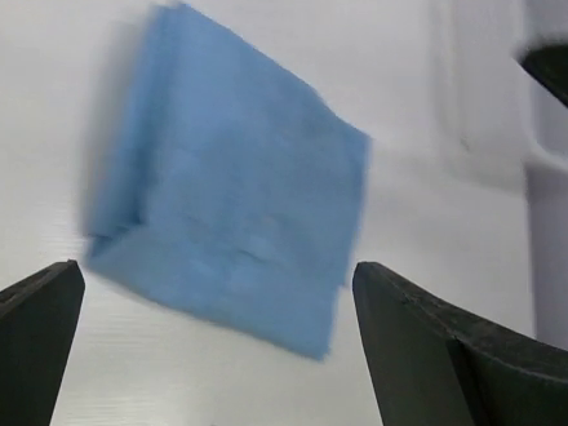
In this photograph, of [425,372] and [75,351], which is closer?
[425,372]

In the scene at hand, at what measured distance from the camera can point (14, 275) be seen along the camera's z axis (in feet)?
1.06

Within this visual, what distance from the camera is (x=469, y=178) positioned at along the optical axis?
667mm

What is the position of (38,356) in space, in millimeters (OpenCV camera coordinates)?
(-58, 34, 114)

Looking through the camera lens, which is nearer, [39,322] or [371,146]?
[39,322]

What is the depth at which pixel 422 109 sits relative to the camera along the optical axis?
0.62m

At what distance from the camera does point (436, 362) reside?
0.312ft

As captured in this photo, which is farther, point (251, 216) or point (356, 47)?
point (356, 47)

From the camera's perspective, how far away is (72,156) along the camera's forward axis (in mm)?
356

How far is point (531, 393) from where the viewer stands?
0.07m

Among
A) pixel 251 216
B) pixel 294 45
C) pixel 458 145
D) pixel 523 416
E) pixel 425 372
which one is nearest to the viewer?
pixel 523 416

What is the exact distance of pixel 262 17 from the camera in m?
0.48

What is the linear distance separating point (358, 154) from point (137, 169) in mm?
246

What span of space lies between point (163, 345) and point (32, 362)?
0.931 feet

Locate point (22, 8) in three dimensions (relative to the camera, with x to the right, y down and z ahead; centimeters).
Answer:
(-18.7, -14.7, 34.5)

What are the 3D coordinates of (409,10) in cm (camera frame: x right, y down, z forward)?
(15.2, -24.6, 63.0)

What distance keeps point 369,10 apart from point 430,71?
116 mm

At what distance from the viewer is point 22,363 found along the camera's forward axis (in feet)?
0.35

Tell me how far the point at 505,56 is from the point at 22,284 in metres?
0.63

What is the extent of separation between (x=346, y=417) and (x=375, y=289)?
40.4 centimetres

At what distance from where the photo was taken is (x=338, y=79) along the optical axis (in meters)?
0.54

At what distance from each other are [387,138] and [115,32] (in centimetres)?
31.8

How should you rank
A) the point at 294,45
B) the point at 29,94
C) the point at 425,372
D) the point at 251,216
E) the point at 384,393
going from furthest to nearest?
1. the point at 294,45
2. the point at 251,216
3. the point at 29,94
4. the point at 384,393
5. the point at 425,372
